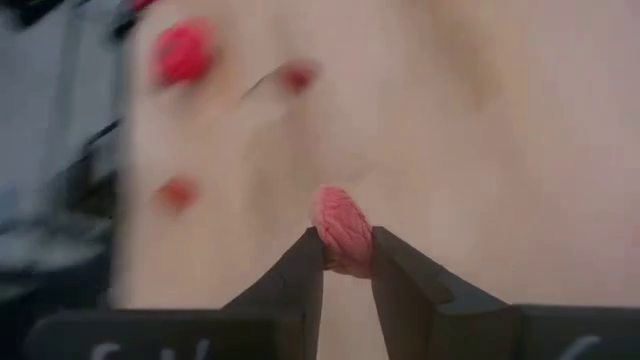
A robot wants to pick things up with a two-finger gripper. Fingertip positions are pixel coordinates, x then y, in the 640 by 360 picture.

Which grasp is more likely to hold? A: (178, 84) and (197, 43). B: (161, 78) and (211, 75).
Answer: B

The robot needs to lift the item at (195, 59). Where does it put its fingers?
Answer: [[172, 101], [203, 27]]

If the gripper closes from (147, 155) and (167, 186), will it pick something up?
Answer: No

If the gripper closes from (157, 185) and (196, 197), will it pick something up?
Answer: Yes

